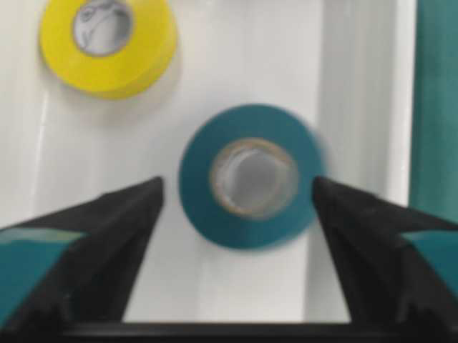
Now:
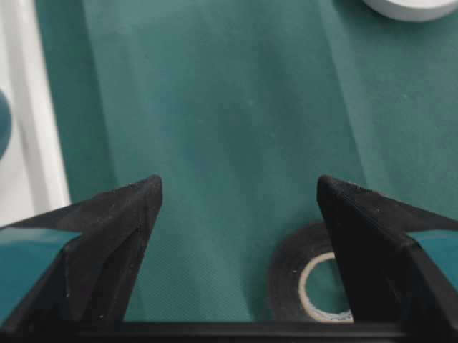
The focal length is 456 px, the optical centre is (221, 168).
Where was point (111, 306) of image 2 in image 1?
on the gripper
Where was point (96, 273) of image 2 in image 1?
on the gripper
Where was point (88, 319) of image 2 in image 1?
on the gripper
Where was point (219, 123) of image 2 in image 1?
out of view
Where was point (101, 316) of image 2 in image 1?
on the gripper
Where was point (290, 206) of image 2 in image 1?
out of view
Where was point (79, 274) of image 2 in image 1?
on the gripper
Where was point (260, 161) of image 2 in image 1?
out of view
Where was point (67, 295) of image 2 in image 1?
on the gripper
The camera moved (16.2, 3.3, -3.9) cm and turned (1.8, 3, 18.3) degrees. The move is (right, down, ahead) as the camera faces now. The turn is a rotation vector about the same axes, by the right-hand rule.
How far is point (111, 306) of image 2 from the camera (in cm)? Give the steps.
Same point in image 1: it moves with the camera, so can't triangulate
Estimated depth ≈ 12.5 cm
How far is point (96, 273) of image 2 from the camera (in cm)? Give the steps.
Same point in image 1: it moves with the camera, so can't triangulate
Estimated depth ≈ 11.4 cm
